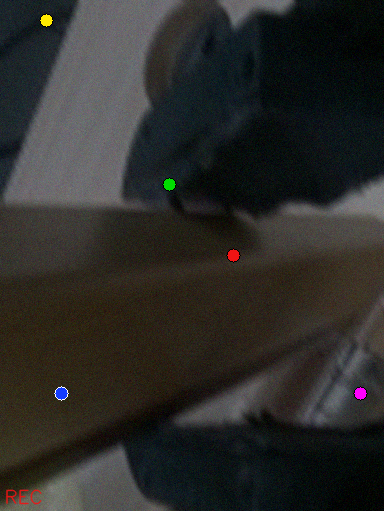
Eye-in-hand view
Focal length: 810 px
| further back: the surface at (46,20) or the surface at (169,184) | surface at (46,20) |
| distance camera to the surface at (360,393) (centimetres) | 20.1 |
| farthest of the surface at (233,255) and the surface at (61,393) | surface at (233,255) |
